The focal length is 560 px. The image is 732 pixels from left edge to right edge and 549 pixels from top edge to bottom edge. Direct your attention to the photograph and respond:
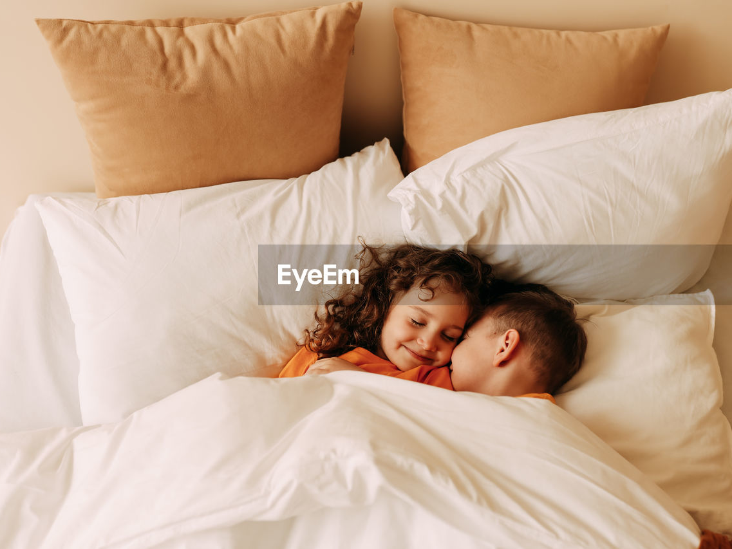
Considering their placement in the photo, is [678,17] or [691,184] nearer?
[691,184]

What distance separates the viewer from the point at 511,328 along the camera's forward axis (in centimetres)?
103

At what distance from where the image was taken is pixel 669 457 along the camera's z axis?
2.97ft

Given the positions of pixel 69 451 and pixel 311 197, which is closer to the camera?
pixel 69 451

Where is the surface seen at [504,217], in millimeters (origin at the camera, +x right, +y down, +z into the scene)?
(266, -110, 1060)

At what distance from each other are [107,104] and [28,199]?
465 millimetres

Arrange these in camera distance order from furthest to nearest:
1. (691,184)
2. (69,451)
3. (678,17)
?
(678,17) > (691,184) > (69,451)

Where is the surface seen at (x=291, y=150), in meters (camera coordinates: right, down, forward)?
(-0.15, -0.26, 1.16)

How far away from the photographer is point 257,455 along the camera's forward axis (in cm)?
76

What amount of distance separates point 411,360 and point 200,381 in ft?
1.28

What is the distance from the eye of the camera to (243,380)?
2.77 ft

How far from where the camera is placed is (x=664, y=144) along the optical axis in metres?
1.05

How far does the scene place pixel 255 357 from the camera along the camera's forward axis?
3.38 feet

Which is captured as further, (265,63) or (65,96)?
(65,96)

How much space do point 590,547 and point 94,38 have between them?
3.70ft

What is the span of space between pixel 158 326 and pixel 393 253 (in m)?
0.45

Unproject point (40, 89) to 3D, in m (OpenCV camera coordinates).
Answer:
(-0.72, -0.41, 1.25)

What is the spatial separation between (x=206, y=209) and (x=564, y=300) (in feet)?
2.37

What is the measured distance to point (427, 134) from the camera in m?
1.22

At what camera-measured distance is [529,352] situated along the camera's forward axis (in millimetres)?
1019

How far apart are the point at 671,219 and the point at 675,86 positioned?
0.51 meters

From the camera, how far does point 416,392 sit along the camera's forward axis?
843 millimetres

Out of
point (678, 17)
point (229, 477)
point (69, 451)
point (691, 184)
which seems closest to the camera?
point (229, 477)
